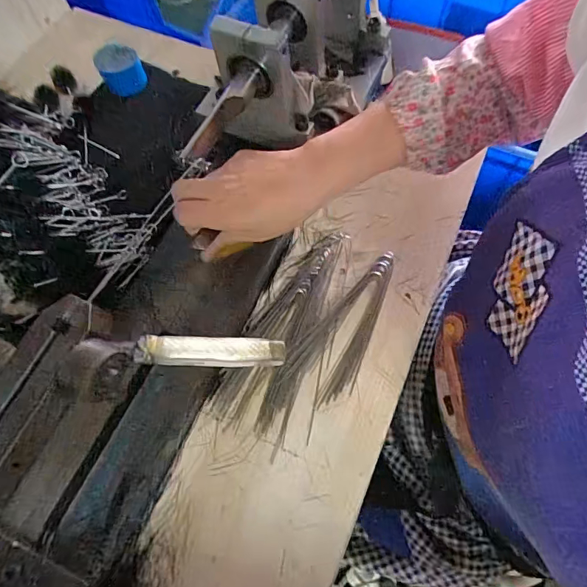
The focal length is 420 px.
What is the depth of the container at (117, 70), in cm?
51.2
